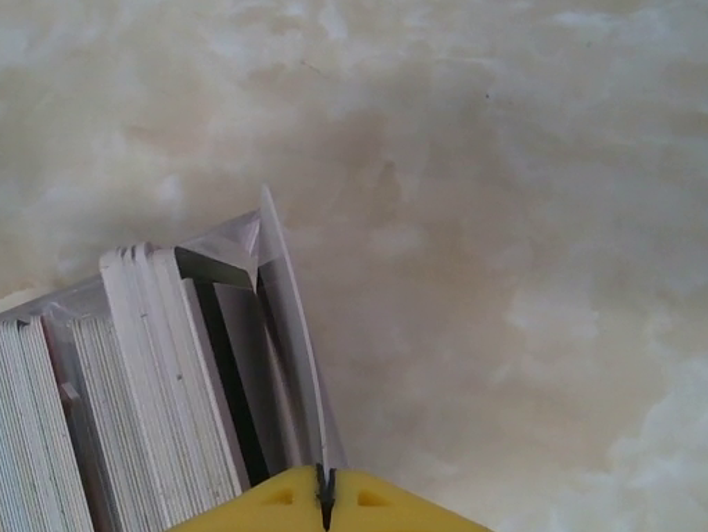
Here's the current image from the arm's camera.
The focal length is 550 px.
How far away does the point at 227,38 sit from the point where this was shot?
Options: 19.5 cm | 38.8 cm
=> 19.5 cm
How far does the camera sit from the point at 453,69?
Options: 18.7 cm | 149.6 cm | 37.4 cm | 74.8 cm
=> 18.7 cm
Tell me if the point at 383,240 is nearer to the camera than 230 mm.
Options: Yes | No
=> Yes
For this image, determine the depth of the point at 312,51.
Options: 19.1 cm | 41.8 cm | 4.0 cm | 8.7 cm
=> 19.1 cm
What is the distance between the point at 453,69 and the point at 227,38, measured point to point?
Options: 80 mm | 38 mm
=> 80 mm
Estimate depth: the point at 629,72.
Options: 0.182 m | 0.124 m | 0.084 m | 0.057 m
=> 0.182 m
